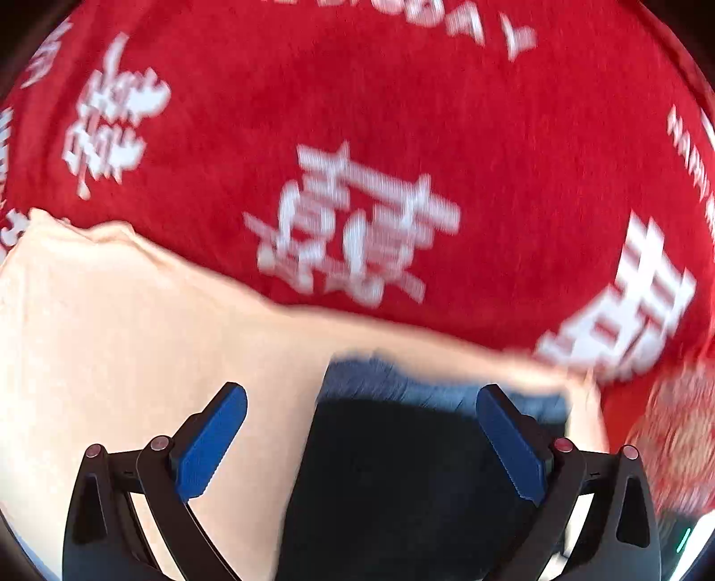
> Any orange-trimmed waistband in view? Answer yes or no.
No.
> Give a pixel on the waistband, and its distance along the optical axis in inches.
column 402, row 376, 8.4 inches
